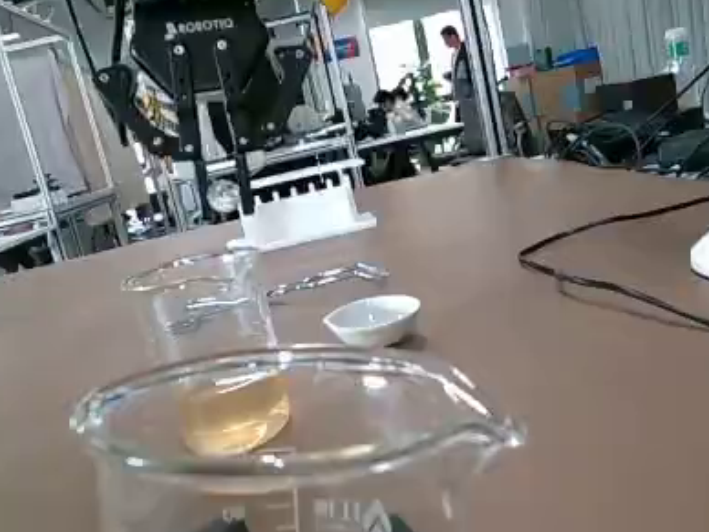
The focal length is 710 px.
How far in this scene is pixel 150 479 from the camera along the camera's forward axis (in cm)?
11.5

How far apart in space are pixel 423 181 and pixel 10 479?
3.550ft

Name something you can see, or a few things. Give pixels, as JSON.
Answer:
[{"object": "larger empty beaker", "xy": [291, 490]}]

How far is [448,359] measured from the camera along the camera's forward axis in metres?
0.447

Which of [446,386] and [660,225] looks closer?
[446,386]

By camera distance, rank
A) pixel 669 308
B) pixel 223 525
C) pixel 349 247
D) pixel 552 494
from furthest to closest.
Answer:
pixel 349 247, pixel 669 308, pixel 552 494, pixel 223 525

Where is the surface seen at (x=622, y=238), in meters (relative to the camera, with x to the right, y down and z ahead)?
(0.244, -0.025, 0.643)

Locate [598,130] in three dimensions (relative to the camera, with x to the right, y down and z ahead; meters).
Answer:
(0.404, -0.224, 1.171)

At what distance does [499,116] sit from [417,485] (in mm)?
1481

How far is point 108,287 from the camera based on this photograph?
101.4cm

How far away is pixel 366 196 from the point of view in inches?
53.21

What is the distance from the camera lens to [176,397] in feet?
0.614

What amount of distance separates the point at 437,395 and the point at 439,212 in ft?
2.693

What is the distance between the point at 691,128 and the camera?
3.942 ft

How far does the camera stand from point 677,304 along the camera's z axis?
45.3 centimetres

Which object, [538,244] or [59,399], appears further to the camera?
[538,244]

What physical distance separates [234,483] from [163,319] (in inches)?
10.69

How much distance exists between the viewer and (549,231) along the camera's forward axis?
0.742 metres
